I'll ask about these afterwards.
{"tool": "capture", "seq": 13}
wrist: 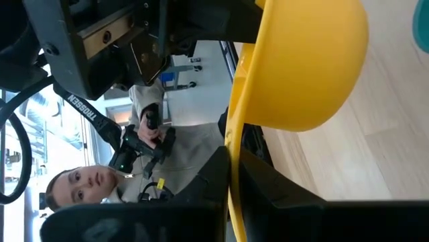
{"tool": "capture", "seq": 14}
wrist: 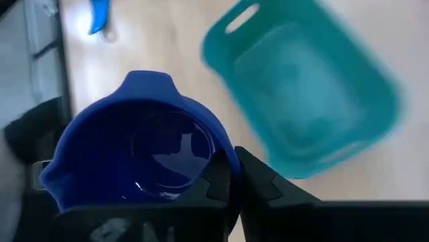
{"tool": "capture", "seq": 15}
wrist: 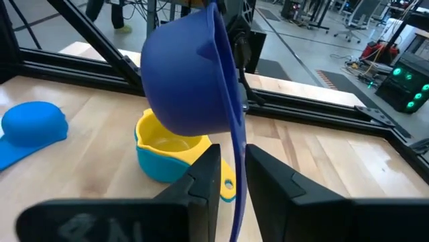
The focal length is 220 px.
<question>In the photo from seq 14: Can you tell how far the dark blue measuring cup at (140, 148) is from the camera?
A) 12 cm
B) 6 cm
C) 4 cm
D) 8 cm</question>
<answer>A</answer>
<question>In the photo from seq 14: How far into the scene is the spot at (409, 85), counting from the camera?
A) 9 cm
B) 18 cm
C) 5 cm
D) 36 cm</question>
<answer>B</answer>
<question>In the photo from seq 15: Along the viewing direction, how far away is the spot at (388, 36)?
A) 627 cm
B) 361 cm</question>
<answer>B</answer>
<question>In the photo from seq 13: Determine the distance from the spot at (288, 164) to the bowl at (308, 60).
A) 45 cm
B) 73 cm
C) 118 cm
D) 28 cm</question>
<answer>D</answer>
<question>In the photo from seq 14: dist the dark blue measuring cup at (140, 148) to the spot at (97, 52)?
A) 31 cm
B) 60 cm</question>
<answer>A</answer>
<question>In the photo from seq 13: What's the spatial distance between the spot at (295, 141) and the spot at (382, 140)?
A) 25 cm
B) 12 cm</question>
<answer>B</answer>
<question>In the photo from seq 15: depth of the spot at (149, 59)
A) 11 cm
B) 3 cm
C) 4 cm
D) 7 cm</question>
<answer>A</answer>
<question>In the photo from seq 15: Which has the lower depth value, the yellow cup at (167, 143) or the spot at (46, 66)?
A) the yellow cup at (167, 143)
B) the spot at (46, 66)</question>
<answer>A</answer>
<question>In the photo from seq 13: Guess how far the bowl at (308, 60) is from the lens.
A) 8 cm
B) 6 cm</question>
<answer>A</answer>
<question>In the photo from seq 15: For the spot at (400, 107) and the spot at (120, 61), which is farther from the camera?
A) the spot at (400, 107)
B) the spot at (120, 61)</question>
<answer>A</answer>
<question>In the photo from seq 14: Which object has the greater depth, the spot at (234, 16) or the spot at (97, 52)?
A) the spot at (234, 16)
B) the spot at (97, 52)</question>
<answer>B</answer>
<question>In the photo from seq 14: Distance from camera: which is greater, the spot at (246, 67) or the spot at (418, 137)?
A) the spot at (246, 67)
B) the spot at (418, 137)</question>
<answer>A</answer>
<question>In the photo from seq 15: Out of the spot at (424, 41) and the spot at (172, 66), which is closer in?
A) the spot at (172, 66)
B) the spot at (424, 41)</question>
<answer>A</answer>
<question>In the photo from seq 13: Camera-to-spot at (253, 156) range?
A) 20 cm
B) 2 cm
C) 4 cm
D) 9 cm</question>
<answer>D</answer>
